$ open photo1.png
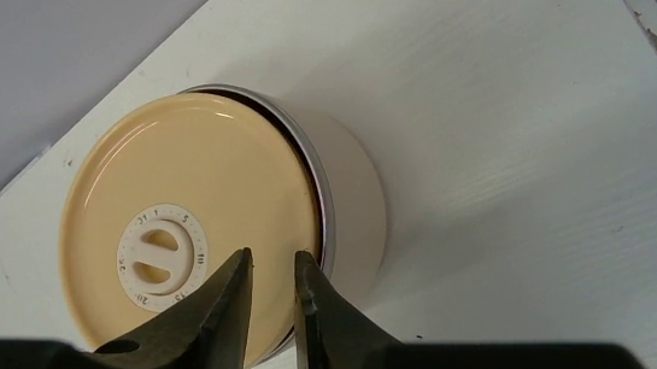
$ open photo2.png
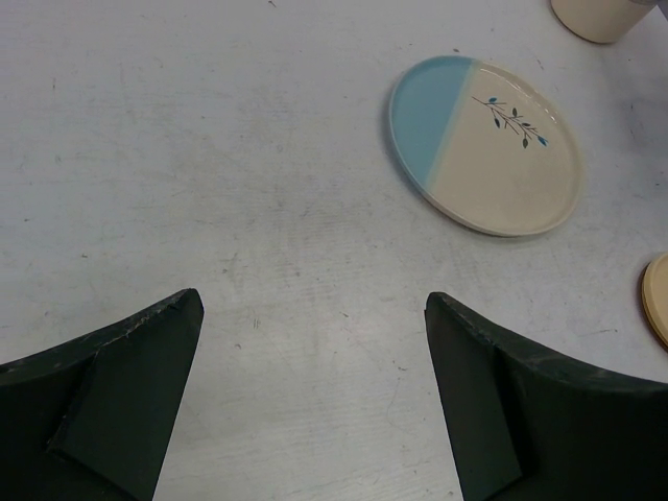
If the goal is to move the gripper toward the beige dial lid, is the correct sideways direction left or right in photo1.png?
Left.
